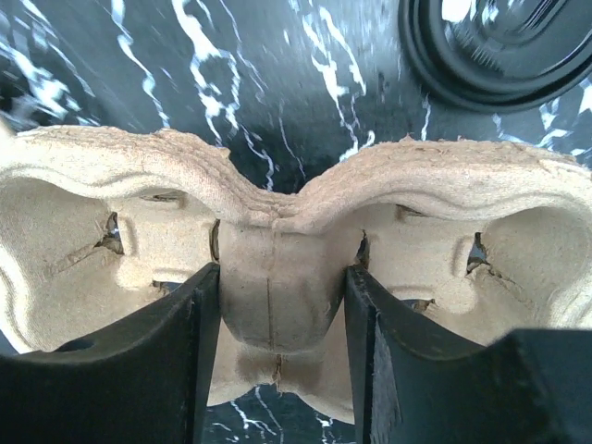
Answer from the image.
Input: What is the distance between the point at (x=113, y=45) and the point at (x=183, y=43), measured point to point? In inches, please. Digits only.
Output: 1.6
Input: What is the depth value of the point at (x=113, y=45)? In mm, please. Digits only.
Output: 216
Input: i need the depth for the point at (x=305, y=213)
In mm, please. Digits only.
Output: 120
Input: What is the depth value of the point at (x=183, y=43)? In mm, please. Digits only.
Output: 209
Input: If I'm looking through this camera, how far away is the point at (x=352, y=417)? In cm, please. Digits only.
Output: 15.1
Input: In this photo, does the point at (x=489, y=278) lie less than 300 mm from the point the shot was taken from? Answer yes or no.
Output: yes
